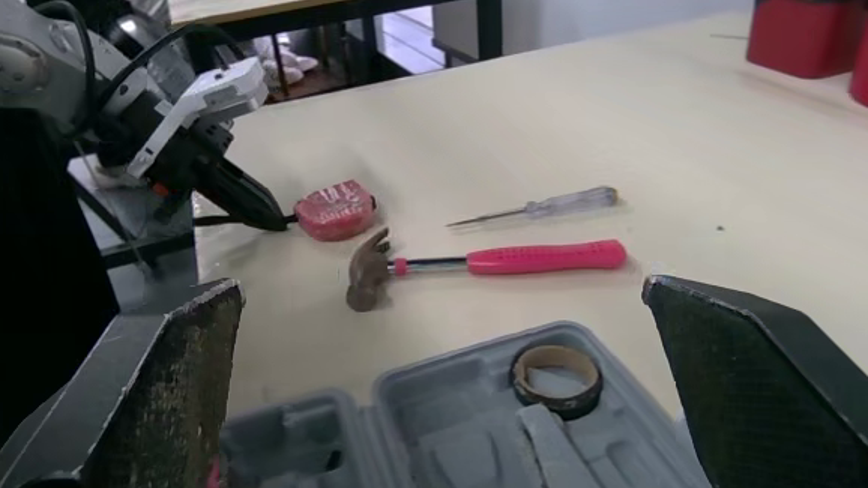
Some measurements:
Edge to edge, the tape roll spans 1.7 inches.
Of the screwdriver at (599, 197) and the tape roll, the one farther from the camera is the screwdriver.
